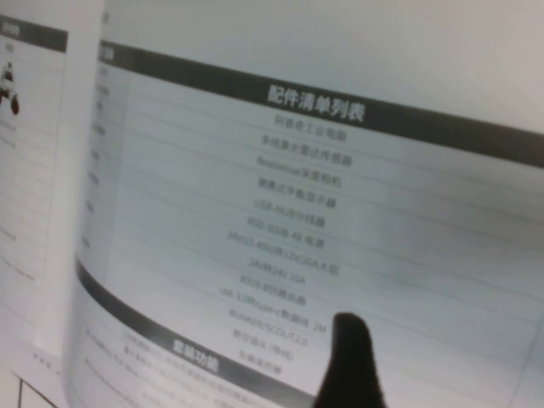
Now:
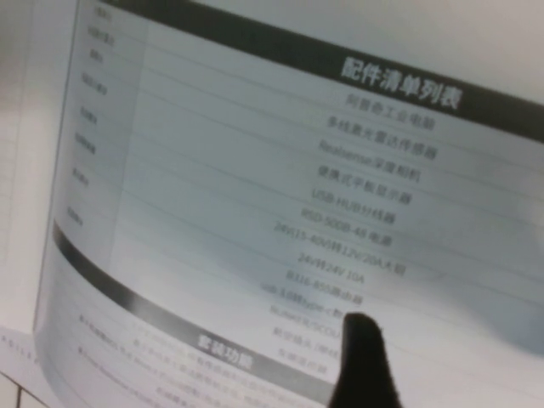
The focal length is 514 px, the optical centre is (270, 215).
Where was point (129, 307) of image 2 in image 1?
[126, 323]
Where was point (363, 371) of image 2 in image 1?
on the gripper
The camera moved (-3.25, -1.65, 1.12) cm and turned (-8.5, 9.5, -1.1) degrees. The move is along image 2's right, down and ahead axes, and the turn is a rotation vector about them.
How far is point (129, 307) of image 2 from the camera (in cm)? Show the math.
In image 1: (126, 323)
Lens distortion: small
With the camera's turn undone = (126, 323) rotated by (8.5, -9.5, 1.1) degrees = (31, 246)
Shift in x = 31 − 129 = -98 px
Pixels from centre = 31 − 270 = -239 px
Depth = (focal length × move right − pixels from centre × move ahead) / shift = (514 × (-3.25) − (-239) × 1.12) / (-98) = (-1670.5 − (-267.68)) / (-98) = -1402.82 / (-98) = 14.3 cm
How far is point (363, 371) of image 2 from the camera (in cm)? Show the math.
In image 1: it moves with the camera, so can't triangulate
Depth ≈ 9.0 cm
